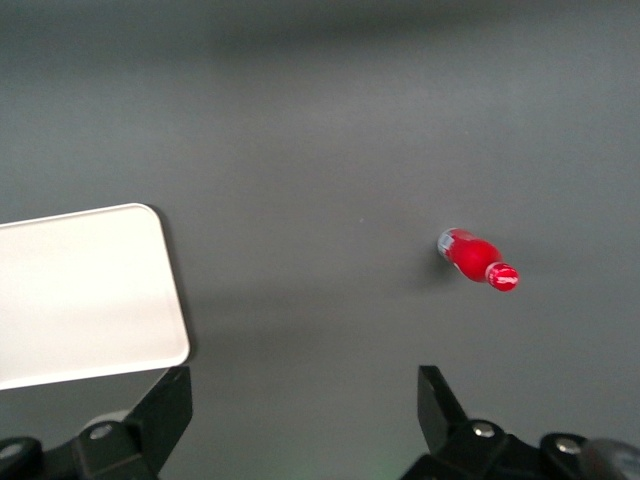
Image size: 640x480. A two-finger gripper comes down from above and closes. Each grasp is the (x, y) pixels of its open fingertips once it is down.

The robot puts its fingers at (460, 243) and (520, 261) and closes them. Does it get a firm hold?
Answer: No

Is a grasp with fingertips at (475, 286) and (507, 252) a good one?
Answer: Yes

